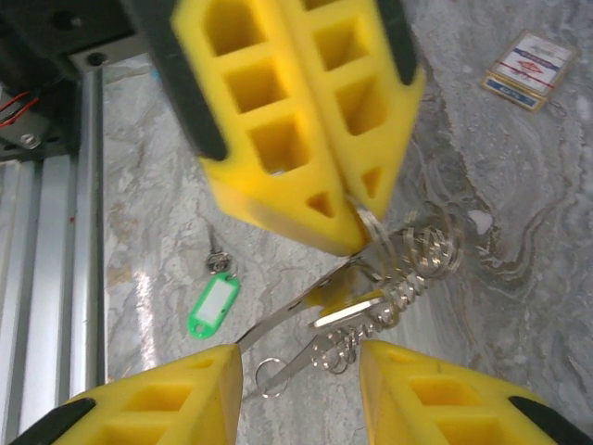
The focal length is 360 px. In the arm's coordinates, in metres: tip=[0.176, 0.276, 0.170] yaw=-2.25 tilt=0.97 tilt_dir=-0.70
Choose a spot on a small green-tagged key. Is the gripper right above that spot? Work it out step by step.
Small green-tagged key: pixel (208, 312)
Spot straight below the gripper: (294, 403)
Offset right in the image ≈ -0.059 m
Offset up in the image ≈ 0.057 m
Image right, in the arm's axes = (cos(yaw), sin(yaw)) = (cos(-2.25), sin(-2.25)) = (-0.628, -0.778)
Image up, in the arm's axes = (-sin(yaw), cos(yaw)) = (0.778, -0.628)
Move = offset right × image right + offset up × image up = -0.059 × (-0.628, -0.778) + 0.057 × (0.778, -0.628) = (0.081, 0.010) m
New position = tip + move = (0.176, 0.276) + (0.081, 0.010) = (0.257, 0.286) m
Distance to move = √(0.081² + 0.010²) = 0.082 m
Lined up (within 0.02 m)? 0.082 ≥ 0.02, so no
